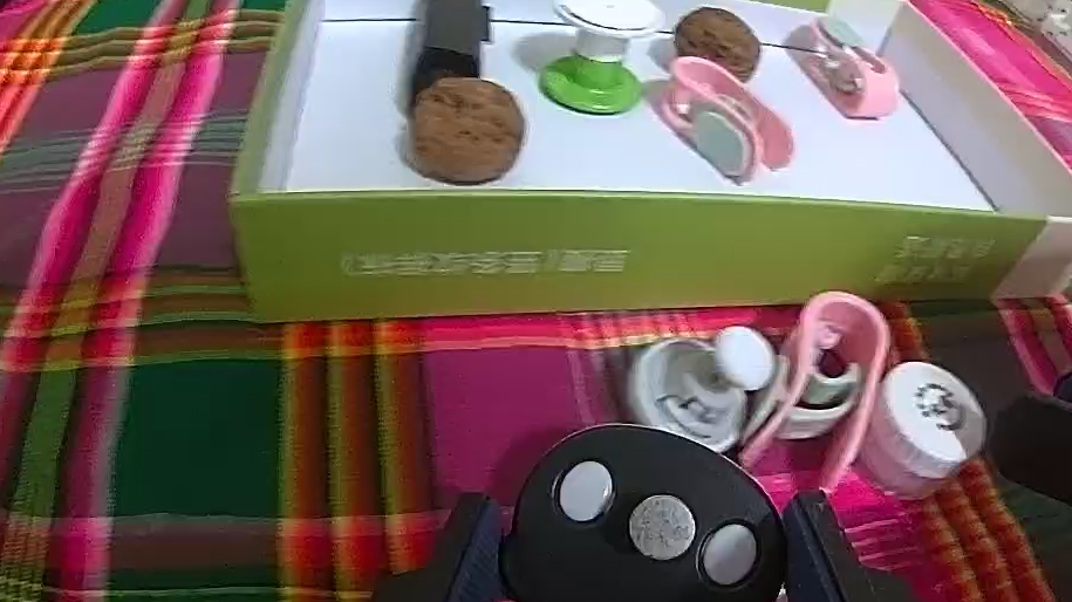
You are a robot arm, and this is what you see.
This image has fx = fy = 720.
| the pink clip at (702,98) length | 44 mm |
